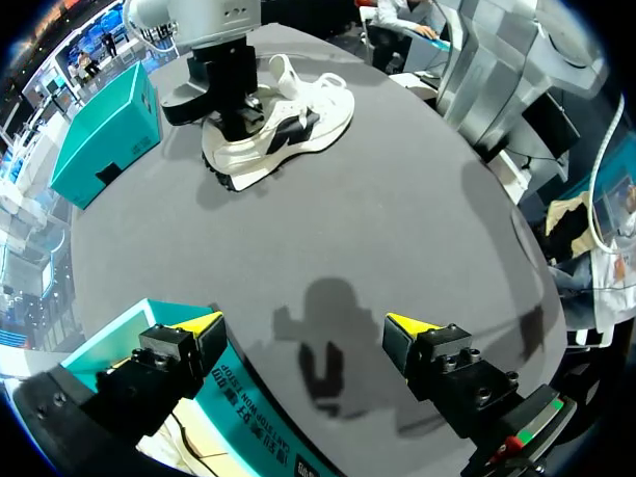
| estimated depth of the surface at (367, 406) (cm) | 23.6 |
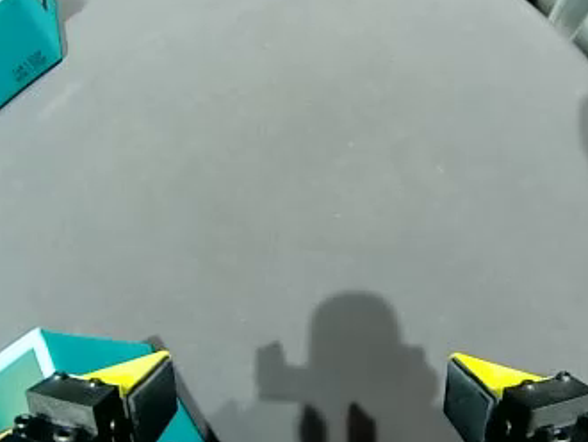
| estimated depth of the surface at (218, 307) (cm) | 29.5 |
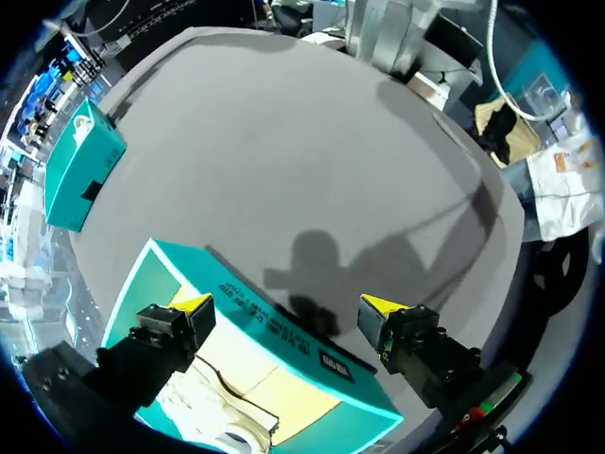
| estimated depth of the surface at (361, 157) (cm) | 33.7 |
